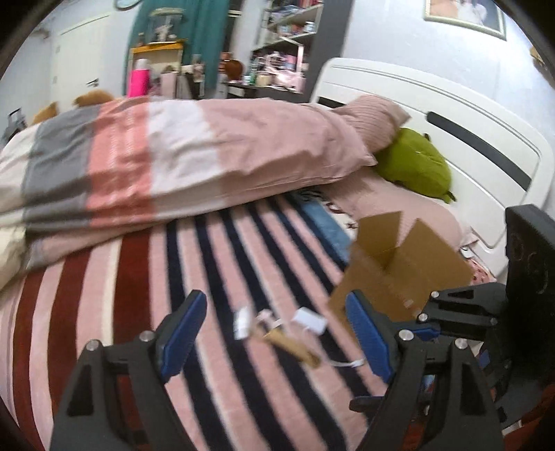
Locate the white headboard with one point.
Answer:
(450,114)

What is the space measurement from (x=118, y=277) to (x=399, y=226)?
1.726 ft

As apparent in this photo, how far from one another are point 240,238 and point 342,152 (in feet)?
1.190

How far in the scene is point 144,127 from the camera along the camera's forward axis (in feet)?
1.314

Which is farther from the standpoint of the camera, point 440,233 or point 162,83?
point 162,83

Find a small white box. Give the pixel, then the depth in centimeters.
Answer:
(310,320), 32.3 centimeters

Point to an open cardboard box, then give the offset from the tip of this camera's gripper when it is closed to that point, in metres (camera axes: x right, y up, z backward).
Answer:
(398, 271), offset (0.235, -0.036, -0.228)

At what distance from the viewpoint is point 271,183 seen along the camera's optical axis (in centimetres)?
51.7

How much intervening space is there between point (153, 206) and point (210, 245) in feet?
0.504

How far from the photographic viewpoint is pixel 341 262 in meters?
0.458

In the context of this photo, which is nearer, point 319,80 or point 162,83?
point 319,80

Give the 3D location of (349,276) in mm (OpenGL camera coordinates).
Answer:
(107, -62, -296)

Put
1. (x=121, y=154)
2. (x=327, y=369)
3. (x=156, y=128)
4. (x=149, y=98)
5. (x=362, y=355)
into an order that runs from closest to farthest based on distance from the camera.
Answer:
(x=327, y=369), (x=362, y=355), (x=121, y=154), (x=156, y=128), (x=149, y=98)

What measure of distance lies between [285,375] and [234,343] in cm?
8.9

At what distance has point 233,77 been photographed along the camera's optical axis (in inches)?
68.58

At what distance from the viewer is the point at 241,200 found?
500mm

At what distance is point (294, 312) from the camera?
13.45 inches

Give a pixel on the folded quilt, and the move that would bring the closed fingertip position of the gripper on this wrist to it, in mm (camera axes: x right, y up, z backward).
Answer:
(173, 162), offset (-226, 192, -279)

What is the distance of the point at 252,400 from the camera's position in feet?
0.709

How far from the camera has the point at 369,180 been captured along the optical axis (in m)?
0.650

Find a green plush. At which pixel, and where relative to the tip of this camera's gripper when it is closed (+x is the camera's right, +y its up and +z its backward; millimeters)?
(414, 166), offset (465, 265, -453)

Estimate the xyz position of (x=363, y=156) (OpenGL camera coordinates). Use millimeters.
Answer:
(233, 210, -517)
